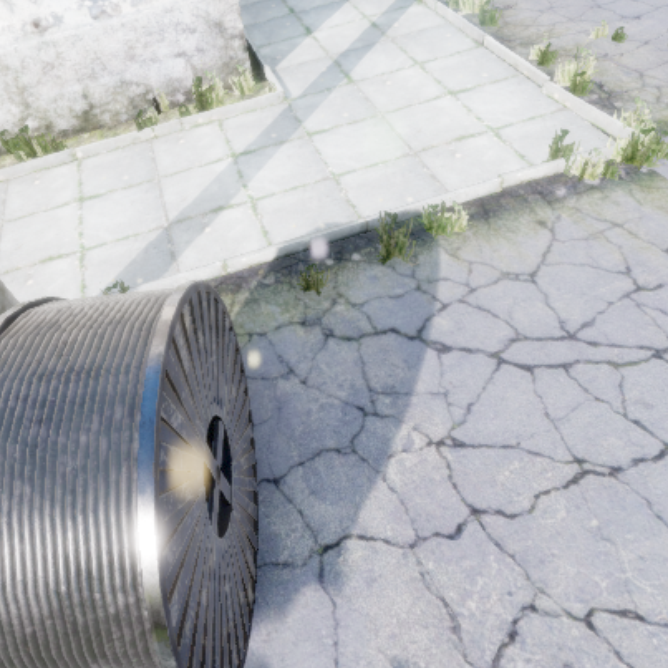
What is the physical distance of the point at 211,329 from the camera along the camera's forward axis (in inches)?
114

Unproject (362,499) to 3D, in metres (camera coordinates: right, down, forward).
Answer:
(0.17, 1.15, 3.79)

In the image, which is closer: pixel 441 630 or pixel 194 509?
pixel 194 509

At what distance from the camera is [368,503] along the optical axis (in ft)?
12.4

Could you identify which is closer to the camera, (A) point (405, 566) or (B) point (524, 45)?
(A) point (405, 566)

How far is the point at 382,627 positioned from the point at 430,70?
7.00m

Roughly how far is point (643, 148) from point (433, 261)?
2.56 metres

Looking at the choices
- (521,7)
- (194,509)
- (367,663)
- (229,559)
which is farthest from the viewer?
(521,7)

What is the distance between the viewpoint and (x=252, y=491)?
12.1 ft

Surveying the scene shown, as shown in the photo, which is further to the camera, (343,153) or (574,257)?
(343,153)

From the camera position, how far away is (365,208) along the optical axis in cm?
575

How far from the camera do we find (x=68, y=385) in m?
2.02

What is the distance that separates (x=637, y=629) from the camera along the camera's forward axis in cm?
327

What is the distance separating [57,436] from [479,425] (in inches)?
120

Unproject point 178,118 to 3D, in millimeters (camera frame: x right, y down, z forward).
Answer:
(-2271, -3116, 7337)

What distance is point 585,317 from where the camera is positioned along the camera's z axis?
183 inches

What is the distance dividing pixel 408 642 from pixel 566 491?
1435mm

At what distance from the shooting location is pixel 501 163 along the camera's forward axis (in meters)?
6.05

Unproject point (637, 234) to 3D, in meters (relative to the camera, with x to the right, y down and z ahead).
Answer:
(2.78, -0.94, 5.20)

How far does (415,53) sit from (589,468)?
256 inches

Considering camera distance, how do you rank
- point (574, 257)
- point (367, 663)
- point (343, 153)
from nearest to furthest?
point (367, 663), point (574, 257), point (343, 153)

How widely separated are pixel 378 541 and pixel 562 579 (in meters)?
1.11

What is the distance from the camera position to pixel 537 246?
5.21m
